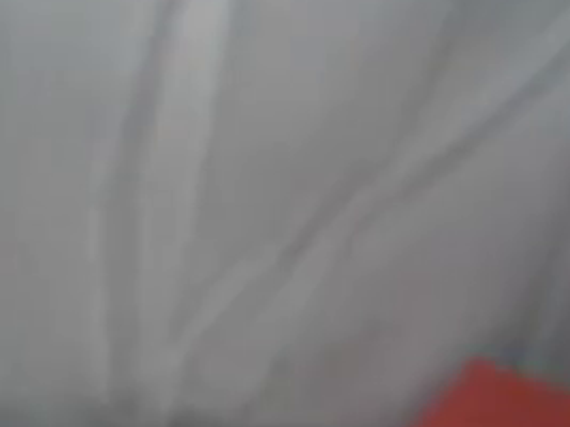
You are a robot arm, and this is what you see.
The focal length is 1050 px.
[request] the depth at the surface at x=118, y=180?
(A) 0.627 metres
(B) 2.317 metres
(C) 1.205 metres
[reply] A
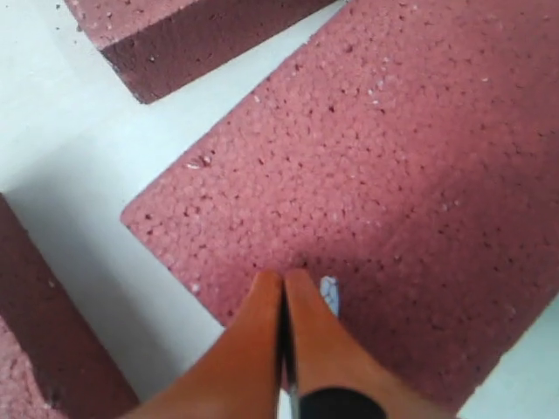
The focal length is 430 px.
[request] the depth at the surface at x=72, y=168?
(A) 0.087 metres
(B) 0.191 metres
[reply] B
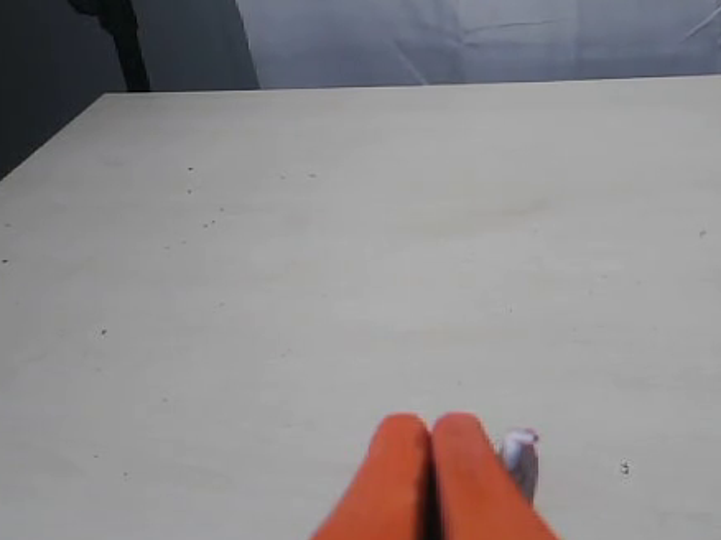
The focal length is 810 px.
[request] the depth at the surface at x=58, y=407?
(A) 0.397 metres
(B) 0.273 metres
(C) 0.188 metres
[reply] A
